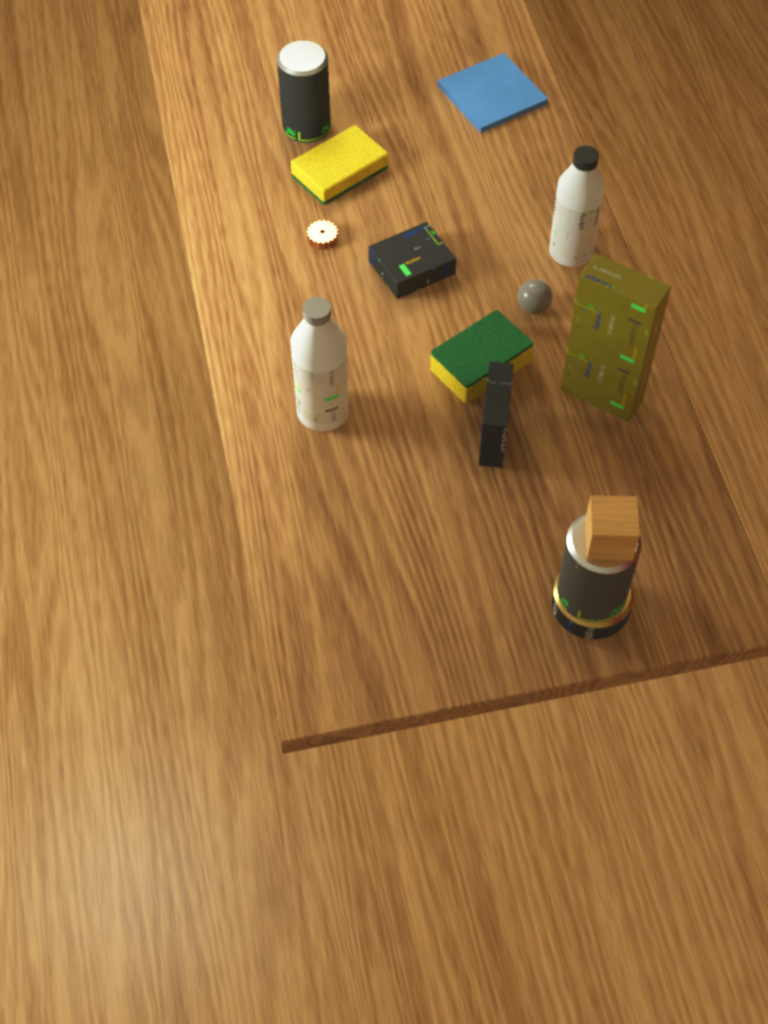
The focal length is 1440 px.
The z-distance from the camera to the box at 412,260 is 178 cm.
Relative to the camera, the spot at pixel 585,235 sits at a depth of 177 cm.
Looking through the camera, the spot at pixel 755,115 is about 323 cm away.
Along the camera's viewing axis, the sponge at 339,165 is 187 cm out.
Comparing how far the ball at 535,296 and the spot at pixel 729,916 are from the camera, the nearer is the ball at 535,296.
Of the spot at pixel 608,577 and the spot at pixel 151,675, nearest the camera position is the spot at pixel 608,577.
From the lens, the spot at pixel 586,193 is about 171 cm away.
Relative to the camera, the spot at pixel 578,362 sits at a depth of 165 cm.
